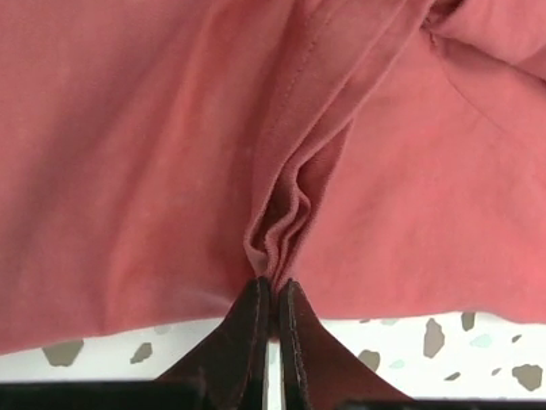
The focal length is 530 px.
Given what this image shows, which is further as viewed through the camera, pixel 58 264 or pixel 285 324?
pixel 58 264

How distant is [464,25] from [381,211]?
0.241 ft

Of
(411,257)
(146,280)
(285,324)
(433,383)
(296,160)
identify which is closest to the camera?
(285,324)

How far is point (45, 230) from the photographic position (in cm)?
17.1

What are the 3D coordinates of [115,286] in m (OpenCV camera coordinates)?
(-0.053, 0.027, 0.177)

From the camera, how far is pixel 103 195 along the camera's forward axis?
0.564 feet

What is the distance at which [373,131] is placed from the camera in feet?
0.67

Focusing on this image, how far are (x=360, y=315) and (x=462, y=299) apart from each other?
0.05m

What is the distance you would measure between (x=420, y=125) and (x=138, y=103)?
0.353 feet

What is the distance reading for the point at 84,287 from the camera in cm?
17.5

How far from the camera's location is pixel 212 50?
172 millimetres

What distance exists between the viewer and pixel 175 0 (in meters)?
0.16

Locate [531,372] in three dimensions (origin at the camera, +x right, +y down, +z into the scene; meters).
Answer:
(0.137, 0.088, 0.273)

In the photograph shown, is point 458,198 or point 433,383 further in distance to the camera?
point 433,383

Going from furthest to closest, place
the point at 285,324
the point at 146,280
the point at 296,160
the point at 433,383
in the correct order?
the point at 433,383 → the point at 146,280 → the point at 296,160 → the point at 285,324

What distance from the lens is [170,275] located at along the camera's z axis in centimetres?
18.4

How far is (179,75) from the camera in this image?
6.68 inches

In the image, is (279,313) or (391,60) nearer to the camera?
(279,313)

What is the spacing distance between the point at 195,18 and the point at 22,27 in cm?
5.1

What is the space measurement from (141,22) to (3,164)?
61 mm

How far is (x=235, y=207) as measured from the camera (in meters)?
0.18

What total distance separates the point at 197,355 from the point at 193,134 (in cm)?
9.9

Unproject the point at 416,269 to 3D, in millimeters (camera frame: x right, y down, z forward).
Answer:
(60, 27, 221)
